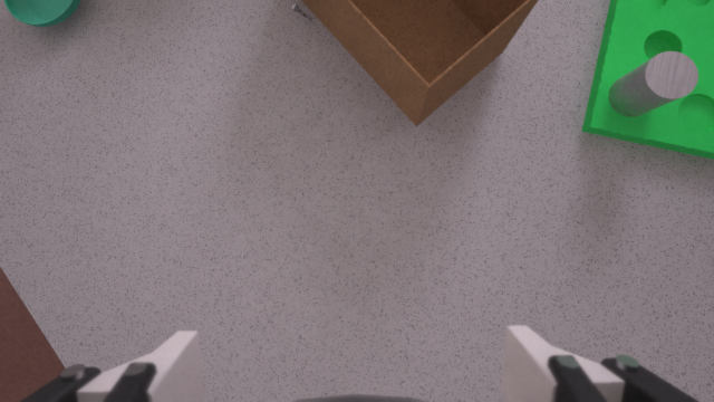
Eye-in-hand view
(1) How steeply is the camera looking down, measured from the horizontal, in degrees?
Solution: 83°
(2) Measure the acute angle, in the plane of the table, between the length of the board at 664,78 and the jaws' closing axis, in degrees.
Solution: 75°
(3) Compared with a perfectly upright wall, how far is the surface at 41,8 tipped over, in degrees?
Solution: 90°
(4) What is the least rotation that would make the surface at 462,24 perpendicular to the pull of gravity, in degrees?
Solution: 1°
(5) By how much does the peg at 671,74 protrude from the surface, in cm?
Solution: 3.9 cm
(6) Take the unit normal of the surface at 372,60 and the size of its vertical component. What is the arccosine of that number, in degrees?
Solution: 90°
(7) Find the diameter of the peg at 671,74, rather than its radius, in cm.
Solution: 3.6 cm
